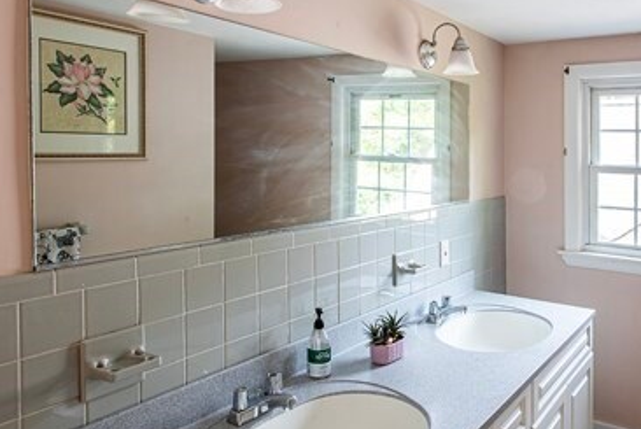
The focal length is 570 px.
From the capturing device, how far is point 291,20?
1.72 meters

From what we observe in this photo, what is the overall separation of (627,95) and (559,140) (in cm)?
40

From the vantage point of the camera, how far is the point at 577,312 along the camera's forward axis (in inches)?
91.4

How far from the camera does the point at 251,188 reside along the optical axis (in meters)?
1.68

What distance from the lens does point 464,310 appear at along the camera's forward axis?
7.90ft

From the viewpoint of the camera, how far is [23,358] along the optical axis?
117 cm

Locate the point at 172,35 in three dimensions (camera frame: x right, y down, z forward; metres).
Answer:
(-0.34, -0.42, 1.46)

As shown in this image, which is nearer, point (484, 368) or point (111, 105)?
point (111, 105)

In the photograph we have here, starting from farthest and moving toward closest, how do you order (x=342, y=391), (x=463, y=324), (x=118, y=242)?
1. (x=463, y=324)
2. (x=342, y=391)
3. (x=118, y=242)

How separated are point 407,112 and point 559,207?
1166mm

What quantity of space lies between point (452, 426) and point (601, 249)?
76.3 inches

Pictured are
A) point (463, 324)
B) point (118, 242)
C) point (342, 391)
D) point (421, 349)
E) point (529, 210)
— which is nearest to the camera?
point (118, 242)

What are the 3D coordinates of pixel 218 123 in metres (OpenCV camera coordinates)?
(-0.26, -0.24, 1.60)

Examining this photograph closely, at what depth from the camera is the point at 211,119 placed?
1.58m

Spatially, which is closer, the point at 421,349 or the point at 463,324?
the point at 421,349

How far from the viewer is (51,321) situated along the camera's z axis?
1211 mm

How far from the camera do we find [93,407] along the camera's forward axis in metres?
1.28

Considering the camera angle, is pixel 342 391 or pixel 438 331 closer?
pixel 342 391

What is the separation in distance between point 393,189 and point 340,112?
42 cm

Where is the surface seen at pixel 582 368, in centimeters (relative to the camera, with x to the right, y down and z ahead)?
(109, 64, 223)

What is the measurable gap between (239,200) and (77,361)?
0.58 metres

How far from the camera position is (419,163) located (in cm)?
239

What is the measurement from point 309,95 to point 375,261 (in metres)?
0.64
